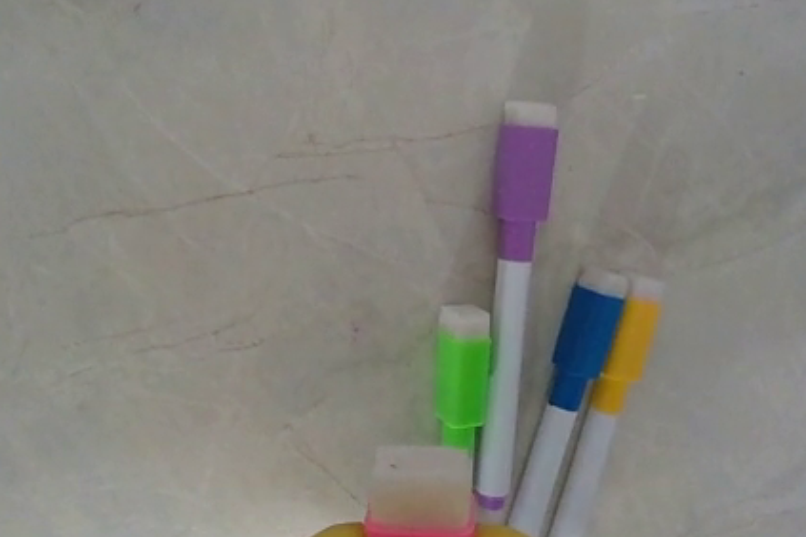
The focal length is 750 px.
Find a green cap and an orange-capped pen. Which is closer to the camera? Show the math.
Green cap: pixel (463, 376), depth ~ 19.4 cm
Orange-capped pen: pixel (624, 358), depth ~ 21.6 cm
Comparison: 19.4 < 21.6
Closer: green cap
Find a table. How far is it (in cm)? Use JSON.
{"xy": [107, 212], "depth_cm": 16.2}
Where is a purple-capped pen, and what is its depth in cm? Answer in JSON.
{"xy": [519, 212], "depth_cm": 19.2}
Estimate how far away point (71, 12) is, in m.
0.15
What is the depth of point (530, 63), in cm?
19.5
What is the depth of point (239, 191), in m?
0.17
